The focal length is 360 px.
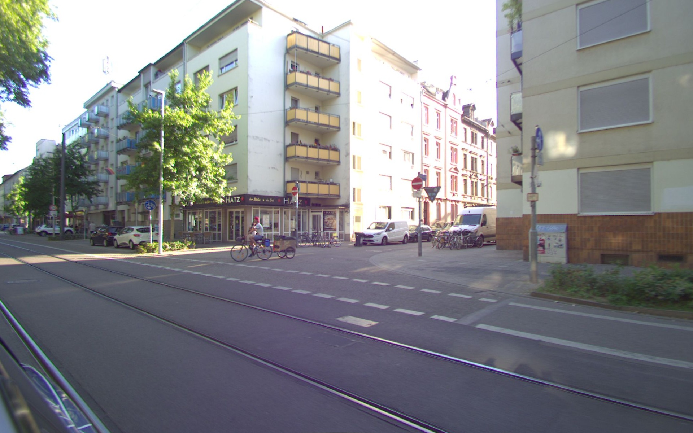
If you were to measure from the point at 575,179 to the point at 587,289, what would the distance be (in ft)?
20.8

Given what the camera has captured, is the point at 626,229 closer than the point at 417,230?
Yes

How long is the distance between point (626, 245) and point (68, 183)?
4433 centimetres

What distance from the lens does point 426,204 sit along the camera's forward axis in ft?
128

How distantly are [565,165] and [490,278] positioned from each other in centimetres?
593

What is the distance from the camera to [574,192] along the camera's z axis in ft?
40.2

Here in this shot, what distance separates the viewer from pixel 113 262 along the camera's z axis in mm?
14785

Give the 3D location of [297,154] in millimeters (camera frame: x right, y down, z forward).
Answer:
(-3318, -4431, 27233)

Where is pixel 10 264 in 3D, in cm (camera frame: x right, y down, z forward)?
(-1307, 189, 1423)

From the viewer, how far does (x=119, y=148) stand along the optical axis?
129 feet

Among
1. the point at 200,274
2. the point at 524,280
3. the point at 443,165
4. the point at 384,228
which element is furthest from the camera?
the point at 443,165

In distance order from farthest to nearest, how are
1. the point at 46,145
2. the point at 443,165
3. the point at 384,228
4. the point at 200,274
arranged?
the point at 46,145
the point at 443,165
the point at 384,228
the point at 200,274

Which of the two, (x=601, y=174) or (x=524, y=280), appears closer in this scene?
(x=524, y=280)

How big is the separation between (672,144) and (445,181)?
103 ft

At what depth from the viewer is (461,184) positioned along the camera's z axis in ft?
147

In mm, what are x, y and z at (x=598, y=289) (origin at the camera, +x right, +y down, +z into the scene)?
(5216, 1459, 7290)

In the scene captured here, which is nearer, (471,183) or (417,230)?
(417,230)

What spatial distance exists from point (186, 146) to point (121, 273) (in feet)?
37.4

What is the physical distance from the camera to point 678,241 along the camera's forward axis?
415 inches

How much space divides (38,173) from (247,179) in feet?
141

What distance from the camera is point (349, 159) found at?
94.6ft

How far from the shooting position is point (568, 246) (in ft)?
40.1

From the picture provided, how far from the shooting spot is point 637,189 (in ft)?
36.9
